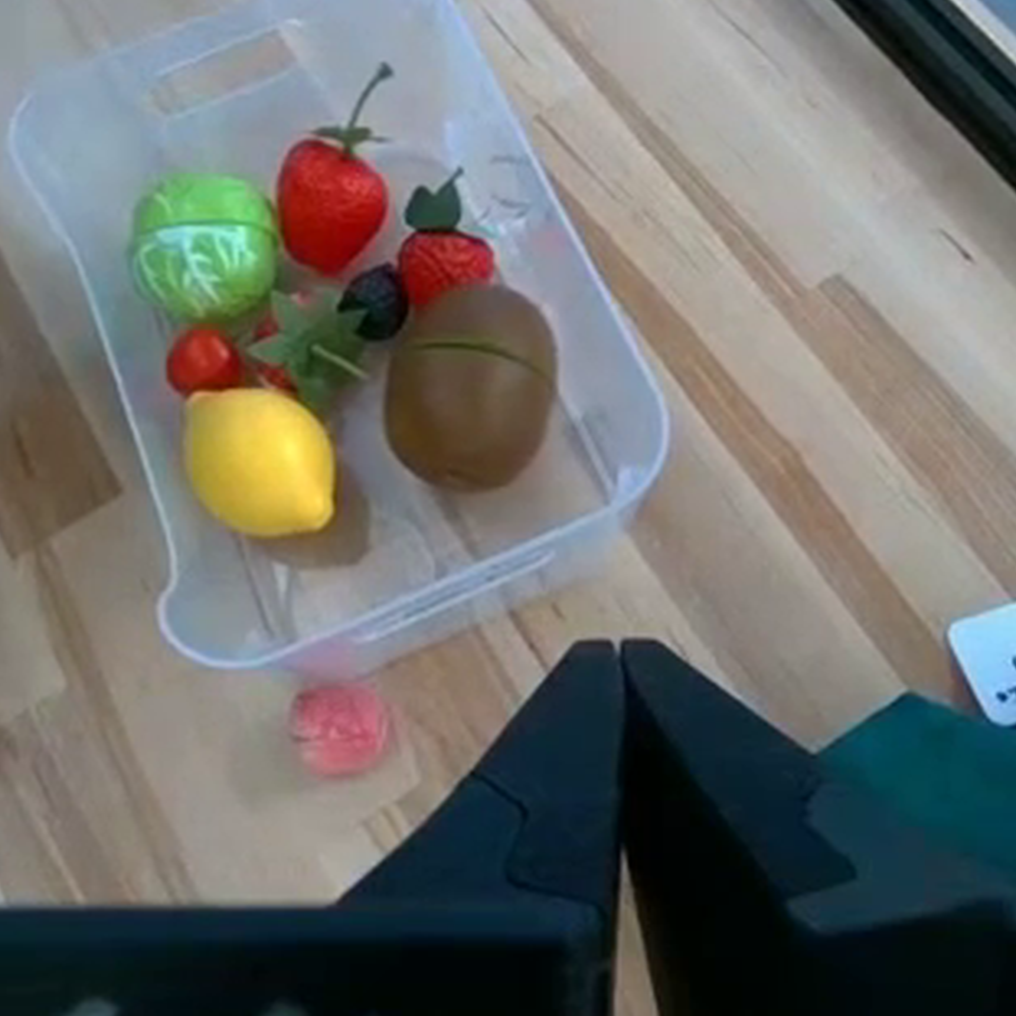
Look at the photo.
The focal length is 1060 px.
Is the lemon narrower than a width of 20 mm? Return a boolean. False
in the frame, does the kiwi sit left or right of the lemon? right
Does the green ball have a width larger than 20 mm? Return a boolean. True
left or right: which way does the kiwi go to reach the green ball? left
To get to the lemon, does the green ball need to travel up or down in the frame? down
